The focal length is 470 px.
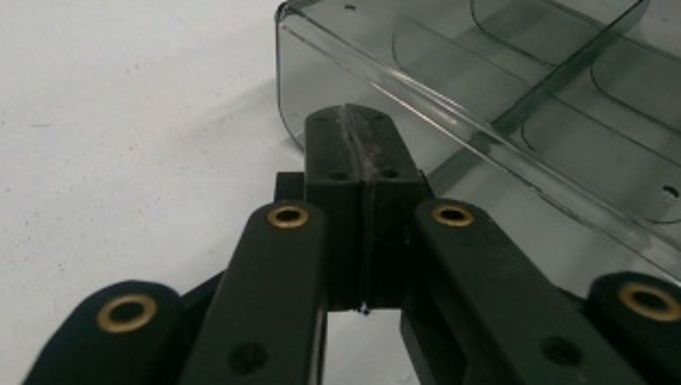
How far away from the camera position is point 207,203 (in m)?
0.148

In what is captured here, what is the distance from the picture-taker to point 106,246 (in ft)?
0.438

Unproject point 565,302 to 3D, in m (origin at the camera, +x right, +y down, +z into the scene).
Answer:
(0.028, 0.014, 0.060)

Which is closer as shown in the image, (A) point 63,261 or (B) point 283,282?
(B) point 283,282

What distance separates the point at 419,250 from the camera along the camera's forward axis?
0.076 m

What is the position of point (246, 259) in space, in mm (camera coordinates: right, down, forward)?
(-14, 10, 67)

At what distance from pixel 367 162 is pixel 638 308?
48 millimetres

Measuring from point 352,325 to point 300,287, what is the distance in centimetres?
7.1

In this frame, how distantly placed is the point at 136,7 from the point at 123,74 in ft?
0.173

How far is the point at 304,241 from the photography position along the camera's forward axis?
0.071 meters

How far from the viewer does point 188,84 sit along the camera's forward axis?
0.183 meters

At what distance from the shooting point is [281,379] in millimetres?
49

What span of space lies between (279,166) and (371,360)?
0.234 ft

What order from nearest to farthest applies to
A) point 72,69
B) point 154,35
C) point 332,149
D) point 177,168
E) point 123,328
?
1. point 123,328
2. point 332,149
3. point 177,168
4. point 72,69
5. point 154,35

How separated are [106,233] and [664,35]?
268mm

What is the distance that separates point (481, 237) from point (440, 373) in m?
0.022

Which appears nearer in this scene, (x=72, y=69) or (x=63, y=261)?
(x=63, y=261)

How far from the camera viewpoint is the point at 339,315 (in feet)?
0.426

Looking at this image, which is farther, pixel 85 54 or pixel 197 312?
pixel 85 54

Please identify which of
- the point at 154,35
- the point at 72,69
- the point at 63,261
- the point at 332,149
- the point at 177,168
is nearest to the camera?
the point at 332,149

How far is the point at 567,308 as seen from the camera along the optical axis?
2.33 inches

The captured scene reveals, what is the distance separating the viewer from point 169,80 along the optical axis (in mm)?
184

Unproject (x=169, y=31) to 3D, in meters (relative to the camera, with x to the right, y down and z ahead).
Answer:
(-0.078, -0.073, 0.205)
